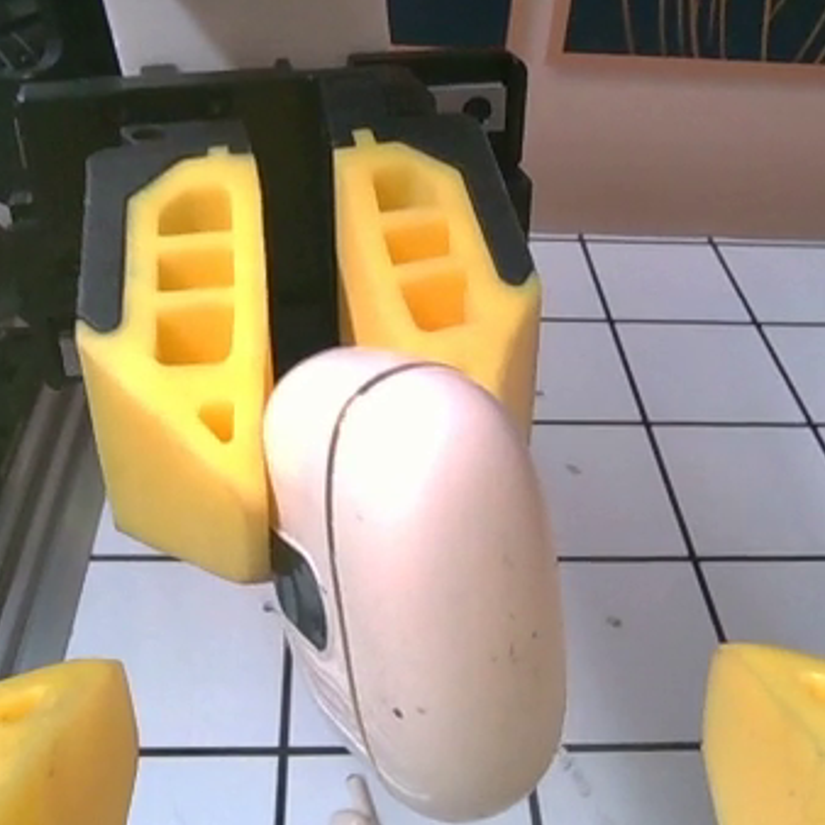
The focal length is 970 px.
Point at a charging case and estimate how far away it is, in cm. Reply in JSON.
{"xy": [421, 582], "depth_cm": 9.4}
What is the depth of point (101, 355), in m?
0.125
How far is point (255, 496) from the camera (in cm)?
11.5
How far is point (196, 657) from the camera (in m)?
0.425
